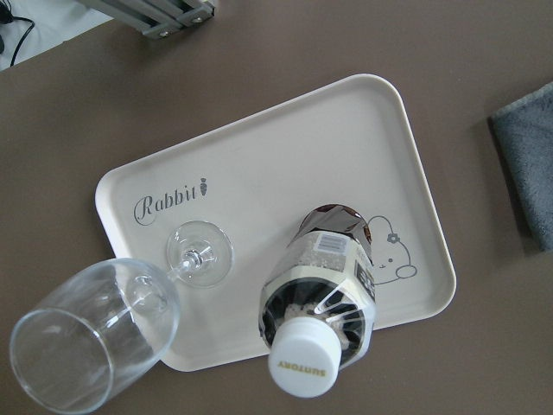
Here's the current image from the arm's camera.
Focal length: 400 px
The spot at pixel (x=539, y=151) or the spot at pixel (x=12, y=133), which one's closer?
spot at pixel (x=539, y=151)
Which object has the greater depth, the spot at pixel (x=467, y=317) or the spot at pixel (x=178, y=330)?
spot at pixel (x=178, y=330)
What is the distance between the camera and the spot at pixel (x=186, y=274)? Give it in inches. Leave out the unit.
15.9
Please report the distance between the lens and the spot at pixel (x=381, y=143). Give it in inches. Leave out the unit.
13.6
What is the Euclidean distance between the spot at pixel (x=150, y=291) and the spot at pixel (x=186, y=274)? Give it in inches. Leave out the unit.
6.2
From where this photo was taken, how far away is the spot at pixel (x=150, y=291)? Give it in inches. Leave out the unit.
9.7
